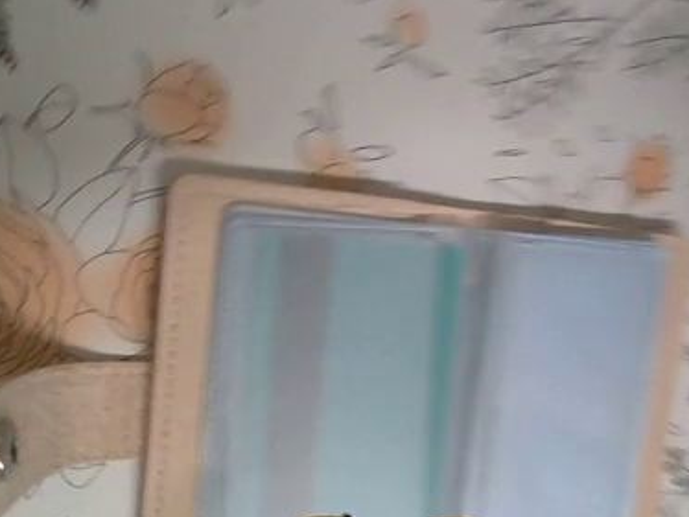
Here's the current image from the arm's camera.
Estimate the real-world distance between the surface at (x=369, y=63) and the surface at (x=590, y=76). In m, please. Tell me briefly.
Just about 0.070 metres.
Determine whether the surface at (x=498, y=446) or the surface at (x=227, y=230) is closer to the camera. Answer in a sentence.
That would be the surface at (x=227, y=230).
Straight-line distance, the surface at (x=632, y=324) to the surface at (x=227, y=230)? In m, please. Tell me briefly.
roughly 0.126 metres
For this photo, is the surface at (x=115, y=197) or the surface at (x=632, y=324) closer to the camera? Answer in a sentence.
It's the surface at (x=115, y=197).
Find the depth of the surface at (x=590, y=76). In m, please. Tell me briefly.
Maybe 0.201 metres.
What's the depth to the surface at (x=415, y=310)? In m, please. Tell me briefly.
Estimated at 0.176 metres.
